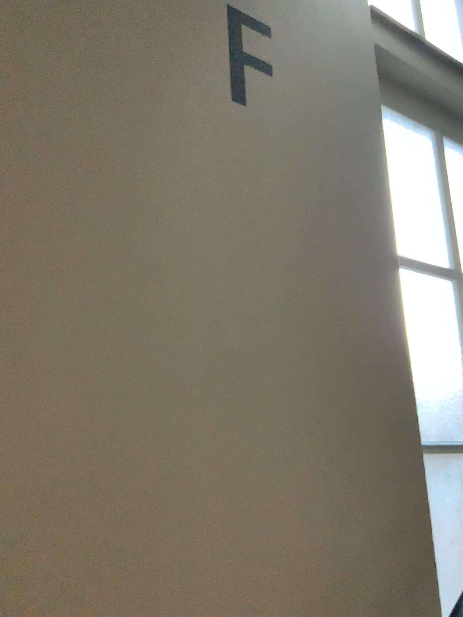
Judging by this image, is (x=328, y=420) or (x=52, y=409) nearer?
(x=52, y=409)

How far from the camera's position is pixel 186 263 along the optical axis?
5.73 feet

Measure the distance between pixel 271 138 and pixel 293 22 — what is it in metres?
0.60

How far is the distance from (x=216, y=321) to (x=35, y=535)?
76 cm

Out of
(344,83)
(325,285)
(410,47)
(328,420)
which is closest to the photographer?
(328,420)

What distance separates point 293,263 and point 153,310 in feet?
1.93

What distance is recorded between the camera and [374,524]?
76.6 inches

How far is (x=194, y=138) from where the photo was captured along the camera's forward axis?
189 cm

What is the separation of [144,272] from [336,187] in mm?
968

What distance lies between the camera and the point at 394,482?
2.06m

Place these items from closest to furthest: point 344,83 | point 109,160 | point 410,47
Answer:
1. point 109,160
2. point 344,83
3. point 410,47

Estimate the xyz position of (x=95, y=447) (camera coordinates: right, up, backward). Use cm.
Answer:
(-33, -34, -144)

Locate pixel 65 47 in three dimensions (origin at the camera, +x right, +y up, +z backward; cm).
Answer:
(-47, 73, -167)

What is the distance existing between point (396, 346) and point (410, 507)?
588 millimetres

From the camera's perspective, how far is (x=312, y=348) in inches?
77.3

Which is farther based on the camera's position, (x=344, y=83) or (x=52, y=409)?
(x=344, y=83)

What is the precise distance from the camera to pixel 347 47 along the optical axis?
256 cm

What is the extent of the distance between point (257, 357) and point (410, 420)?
2.48ft

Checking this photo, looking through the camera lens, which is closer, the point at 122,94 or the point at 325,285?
the point at 122,94

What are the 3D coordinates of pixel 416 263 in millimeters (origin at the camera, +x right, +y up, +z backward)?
(923, 222, -2947)

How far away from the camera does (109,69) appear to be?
5.72 feet

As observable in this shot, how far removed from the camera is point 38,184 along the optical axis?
4.96 feet

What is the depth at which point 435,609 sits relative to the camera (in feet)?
6.70
